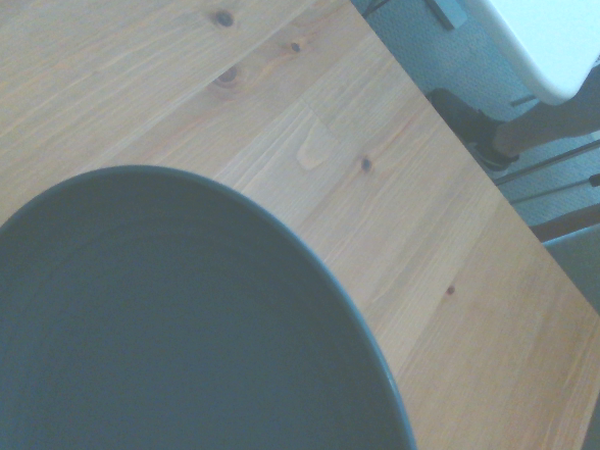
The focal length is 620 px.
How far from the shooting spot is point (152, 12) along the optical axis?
16.29 inches

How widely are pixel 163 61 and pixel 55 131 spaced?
0.092 metres

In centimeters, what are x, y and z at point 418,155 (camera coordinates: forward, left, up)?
(51.8, -9.9, 5.8)

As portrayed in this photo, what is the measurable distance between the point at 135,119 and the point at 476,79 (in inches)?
81.10

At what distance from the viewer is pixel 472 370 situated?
1.555ft

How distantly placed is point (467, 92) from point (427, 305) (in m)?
1.875

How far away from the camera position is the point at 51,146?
347 millimetres

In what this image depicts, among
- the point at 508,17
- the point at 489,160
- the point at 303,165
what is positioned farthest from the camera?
the point at 489,160

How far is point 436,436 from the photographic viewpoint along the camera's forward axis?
433 mm

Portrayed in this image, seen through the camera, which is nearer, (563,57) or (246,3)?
(246,3)

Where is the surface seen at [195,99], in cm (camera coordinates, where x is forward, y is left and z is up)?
(41.1, 7.0, 8.4)

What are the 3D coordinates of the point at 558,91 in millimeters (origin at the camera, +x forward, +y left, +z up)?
(656, -269, 139)

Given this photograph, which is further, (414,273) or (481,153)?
(481,153)

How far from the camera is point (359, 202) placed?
46.5 cm

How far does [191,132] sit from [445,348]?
245mm

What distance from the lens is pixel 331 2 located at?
20.39 inches

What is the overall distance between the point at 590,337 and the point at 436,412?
8.41 inches

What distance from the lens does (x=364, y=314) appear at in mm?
432

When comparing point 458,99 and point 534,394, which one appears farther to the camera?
point 458,99

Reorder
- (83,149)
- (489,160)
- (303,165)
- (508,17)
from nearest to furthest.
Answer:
1. (83,149)
2. (303,165)
3. (508,17)
4. (489,160)

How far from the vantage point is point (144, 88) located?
0.392m

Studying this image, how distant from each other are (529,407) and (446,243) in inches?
5.69

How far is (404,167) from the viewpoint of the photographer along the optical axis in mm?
504
